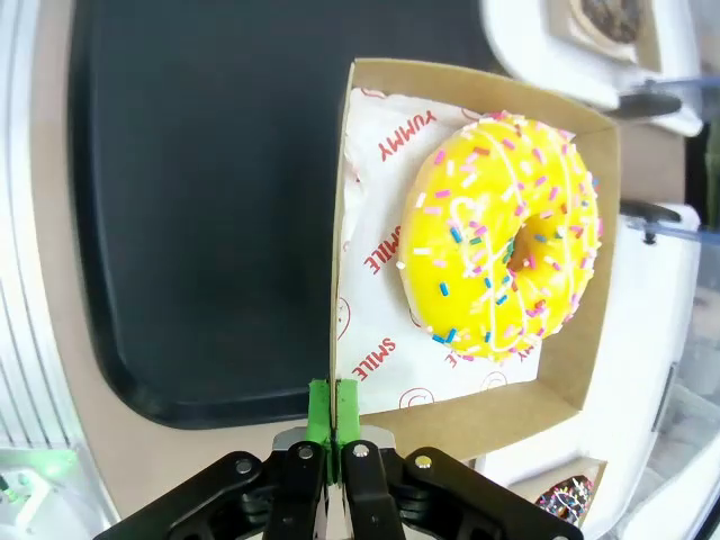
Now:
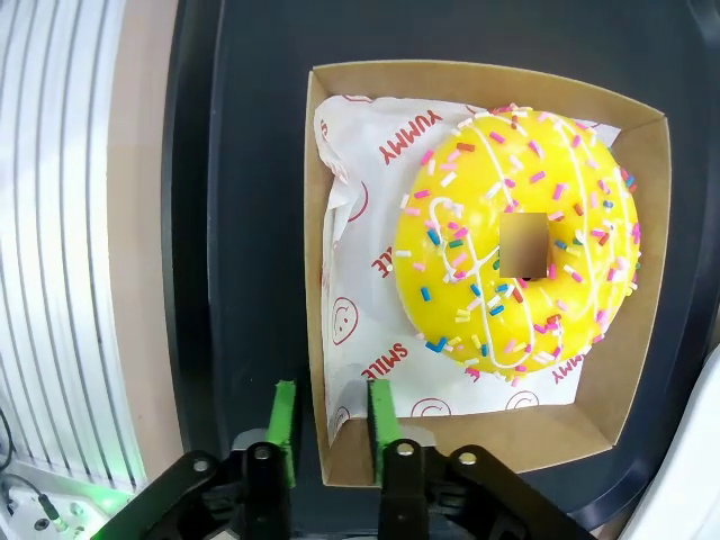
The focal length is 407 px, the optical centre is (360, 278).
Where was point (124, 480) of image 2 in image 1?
[59, 441]
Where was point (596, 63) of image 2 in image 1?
[350, 19]
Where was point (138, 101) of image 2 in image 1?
[50, 92]
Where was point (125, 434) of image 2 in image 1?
[55, 393]
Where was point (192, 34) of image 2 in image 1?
[81, 45]
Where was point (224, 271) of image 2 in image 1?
[106, 192]
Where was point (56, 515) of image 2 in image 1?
[6, 486]
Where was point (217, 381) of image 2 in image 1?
[107, 274]
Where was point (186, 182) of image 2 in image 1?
[80, 137]
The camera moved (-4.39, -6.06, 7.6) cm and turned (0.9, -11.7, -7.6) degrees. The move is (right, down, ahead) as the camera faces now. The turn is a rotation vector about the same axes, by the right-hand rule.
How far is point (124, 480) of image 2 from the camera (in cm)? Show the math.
Match in image 1: (59, 441)
Lens distortion: too large to triangulate
Depth by eye ≈ 34.5 cm
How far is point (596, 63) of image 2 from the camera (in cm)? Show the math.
Match in image 1: (350, 19)
Lens distortion: too large to triangulate
Depth by eye ≈ 13.9 cm
